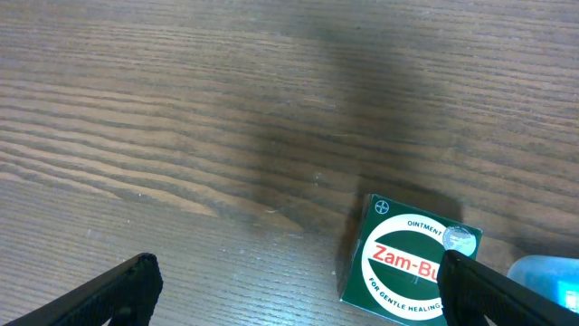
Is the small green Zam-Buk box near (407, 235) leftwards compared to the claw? No
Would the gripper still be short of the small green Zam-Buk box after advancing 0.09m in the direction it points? No
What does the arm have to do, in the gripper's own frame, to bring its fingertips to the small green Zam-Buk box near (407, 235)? Right 0.066m, down 0.036m, forward 0.059m
